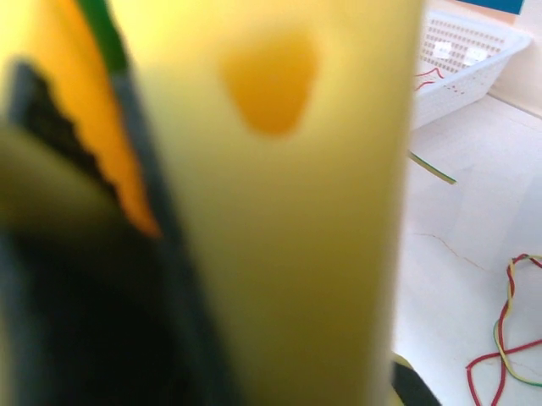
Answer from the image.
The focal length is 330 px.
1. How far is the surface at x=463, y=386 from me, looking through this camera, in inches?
12.4 in.
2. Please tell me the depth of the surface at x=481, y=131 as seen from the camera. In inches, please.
21.5 in.
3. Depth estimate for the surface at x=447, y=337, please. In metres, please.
0.346 m.
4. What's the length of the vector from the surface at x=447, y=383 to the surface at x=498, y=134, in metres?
0.411 m.
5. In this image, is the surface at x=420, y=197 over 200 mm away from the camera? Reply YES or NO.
YES.
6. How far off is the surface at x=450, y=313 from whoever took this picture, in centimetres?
36.2 cm.
